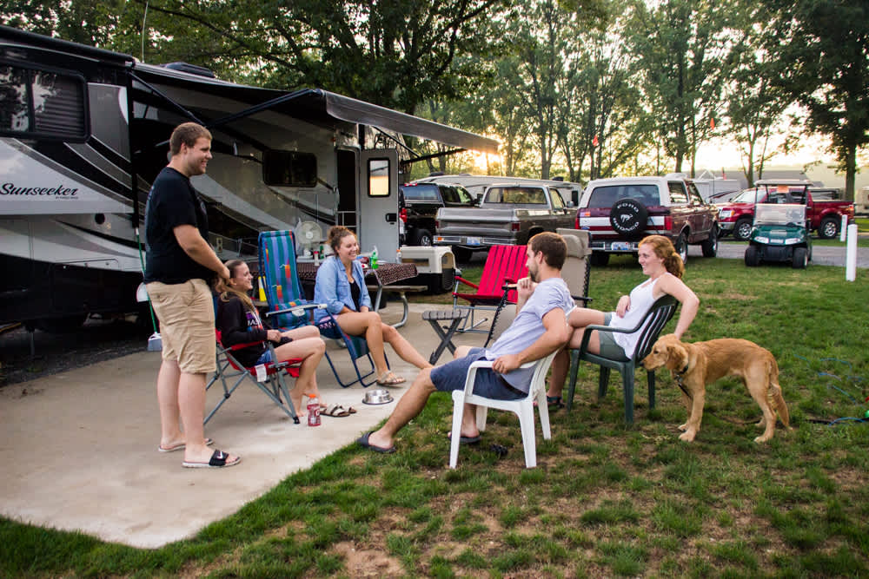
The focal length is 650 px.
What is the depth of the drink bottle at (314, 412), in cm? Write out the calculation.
Endpoints: (313, 393), (314, 426)
Actual size: about 20.9 cm
Size in the image = sqrt((314 - 313)^2 + (426 - 393)^2) = 33 px
Distance from the camera = focal length * actual size / size in the image = 650 * 20.9 / 33 = 411.7 cm
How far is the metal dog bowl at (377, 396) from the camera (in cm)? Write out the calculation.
Endpoints: (362, 401), (393, 398)
Actual size: about 22.3 cm
Size in the image = sqrt((393 - 362)^2 + (401 - 398)^2) = 31 px
Distance from the camera = focal length * actual size / size in the image = 650 * 22.3 / 31 = 467.6 cm
